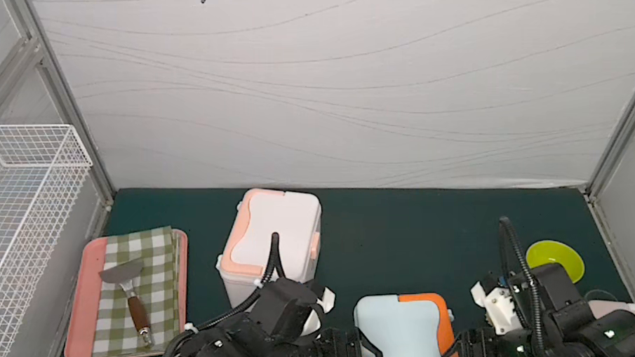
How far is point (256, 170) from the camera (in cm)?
123.9
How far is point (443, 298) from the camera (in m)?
0.87
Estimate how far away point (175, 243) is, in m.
1.12
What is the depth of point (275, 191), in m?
1.03
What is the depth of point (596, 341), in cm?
53.0
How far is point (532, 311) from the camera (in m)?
0.60
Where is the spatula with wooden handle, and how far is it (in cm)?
(132, 271), 108.1 cm
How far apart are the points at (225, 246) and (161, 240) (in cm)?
26.0
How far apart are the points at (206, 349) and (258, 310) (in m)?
0.07
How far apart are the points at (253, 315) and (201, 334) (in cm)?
6.2
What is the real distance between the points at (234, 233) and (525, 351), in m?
0.55
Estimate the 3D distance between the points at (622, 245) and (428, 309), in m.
0.61
